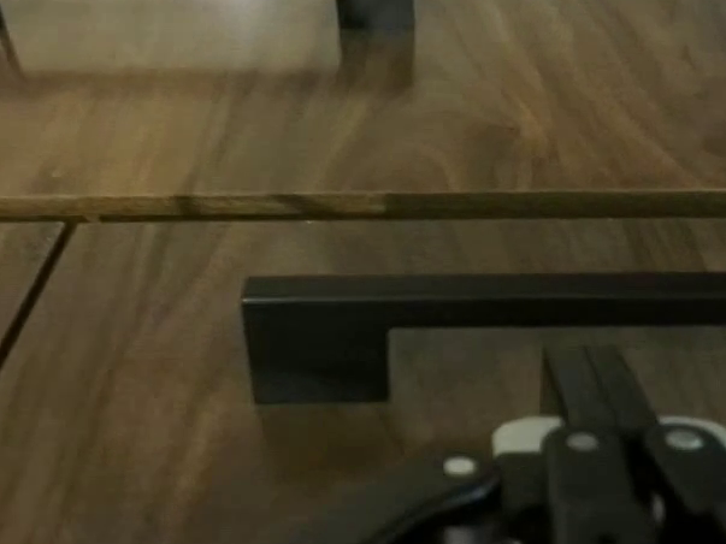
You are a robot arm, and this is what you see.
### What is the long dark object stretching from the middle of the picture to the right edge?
It is a black bar handle.

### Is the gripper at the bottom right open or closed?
The gripper looks closed, with its two fingers side by side.

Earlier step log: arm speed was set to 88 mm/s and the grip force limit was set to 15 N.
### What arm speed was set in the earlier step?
88 mm/s

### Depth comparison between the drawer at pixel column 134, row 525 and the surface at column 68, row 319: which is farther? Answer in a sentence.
The surface at column 68, row 319 is further away.

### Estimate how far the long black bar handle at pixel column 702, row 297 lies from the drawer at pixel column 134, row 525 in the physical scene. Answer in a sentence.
It's about 0.139 m.

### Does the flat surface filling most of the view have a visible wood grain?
Yes, wood grain is visible across the surface.

